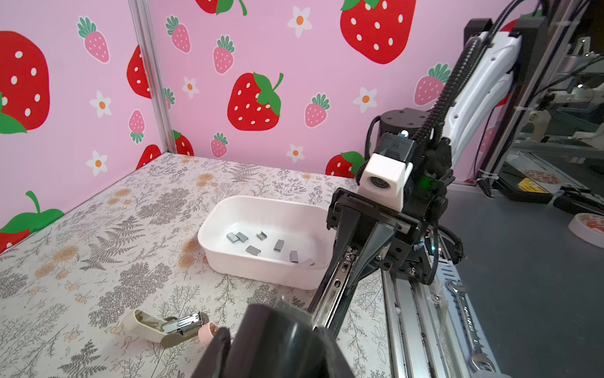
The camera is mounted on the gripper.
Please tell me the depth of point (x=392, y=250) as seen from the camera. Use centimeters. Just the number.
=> 30.2
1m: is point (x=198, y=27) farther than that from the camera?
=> nope
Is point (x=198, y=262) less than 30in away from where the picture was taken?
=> yep
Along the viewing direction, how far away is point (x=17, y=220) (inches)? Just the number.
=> 17.6
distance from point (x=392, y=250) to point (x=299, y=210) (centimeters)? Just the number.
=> 23.4
